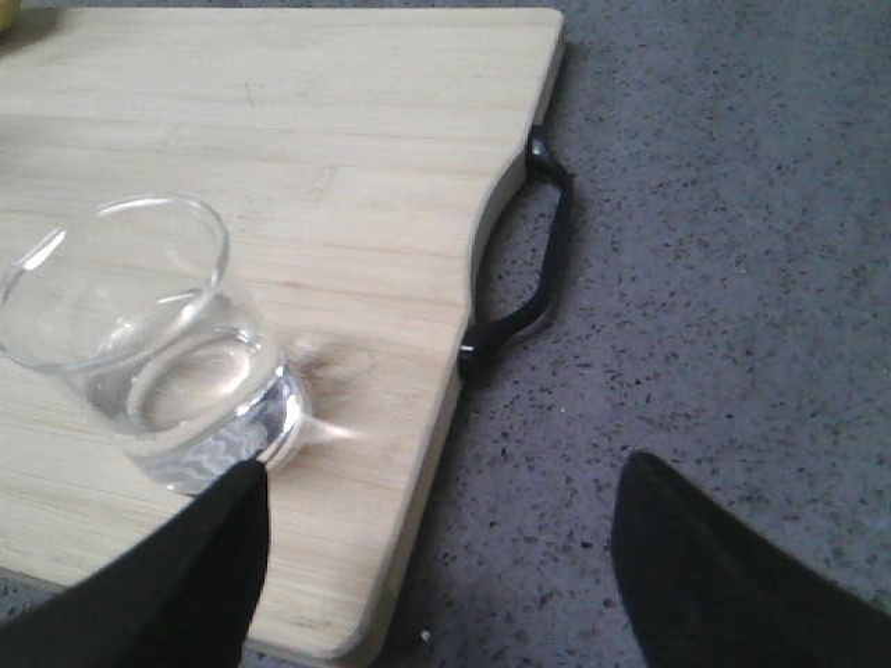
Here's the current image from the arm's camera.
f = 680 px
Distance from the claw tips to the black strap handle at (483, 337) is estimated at 3.4 inches.
